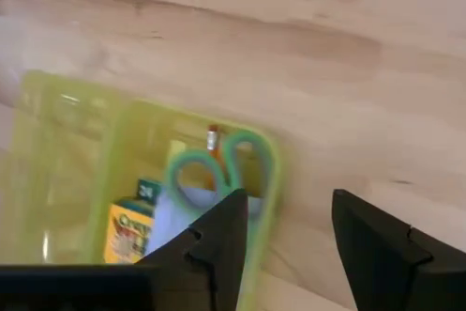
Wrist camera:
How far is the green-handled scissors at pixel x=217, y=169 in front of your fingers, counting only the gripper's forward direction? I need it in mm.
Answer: approx. 118 mm
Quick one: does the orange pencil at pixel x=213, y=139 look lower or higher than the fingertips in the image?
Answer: higher
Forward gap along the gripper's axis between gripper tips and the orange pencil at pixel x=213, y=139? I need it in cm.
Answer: approx. 13.1 cm
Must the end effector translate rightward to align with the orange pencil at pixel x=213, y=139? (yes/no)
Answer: no
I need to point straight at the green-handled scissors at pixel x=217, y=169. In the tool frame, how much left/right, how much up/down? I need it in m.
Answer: left 0.048 m and down 0.041 m
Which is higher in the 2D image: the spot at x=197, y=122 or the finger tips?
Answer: the spot at x=197, y=122
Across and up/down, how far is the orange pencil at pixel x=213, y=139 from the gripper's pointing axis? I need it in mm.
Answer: left 51 mm and down 21 mm
